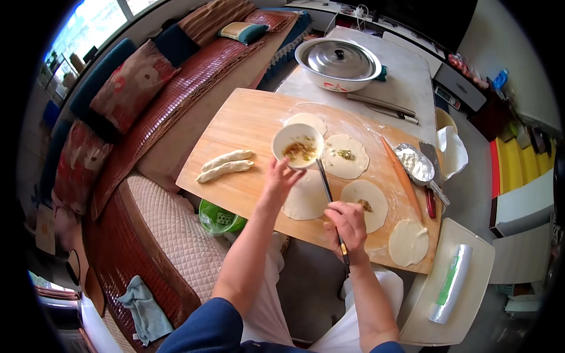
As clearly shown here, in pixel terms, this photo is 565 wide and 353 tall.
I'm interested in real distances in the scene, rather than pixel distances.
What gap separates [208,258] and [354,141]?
66.1 cm

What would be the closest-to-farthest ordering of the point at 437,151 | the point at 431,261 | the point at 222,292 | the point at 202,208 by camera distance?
the point at 222,292 → the point at 431,261 → the point at 437,151 → the point at 202,208

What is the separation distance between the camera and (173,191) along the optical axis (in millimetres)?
894

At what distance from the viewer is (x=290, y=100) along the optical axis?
2.186 feet

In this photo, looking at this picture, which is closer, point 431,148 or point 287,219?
point 287,219

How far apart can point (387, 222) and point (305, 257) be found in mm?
589

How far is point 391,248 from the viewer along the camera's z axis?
45.9cm

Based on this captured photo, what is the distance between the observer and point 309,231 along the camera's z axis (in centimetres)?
47.7

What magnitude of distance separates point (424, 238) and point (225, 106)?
0.889m

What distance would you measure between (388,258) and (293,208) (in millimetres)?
328

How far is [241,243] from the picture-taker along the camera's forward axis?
0.363 meters

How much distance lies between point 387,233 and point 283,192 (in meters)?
0.337

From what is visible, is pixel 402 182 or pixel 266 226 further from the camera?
pixel 402 182

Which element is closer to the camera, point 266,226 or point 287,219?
point 266,226

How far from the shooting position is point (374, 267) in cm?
48.9

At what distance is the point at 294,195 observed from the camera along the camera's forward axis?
20.93 inches

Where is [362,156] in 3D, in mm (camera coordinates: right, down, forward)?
(231, -93, 562)

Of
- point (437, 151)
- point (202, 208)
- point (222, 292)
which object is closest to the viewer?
point (222, 292)

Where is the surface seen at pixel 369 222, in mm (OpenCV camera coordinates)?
(222, 109, 485)

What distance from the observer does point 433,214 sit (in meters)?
0.460

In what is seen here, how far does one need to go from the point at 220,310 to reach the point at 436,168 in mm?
790

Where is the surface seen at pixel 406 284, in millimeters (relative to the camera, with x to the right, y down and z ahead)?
(448, 395, 527)

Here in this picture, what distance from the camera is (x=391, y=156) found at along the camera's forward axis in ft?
1.759
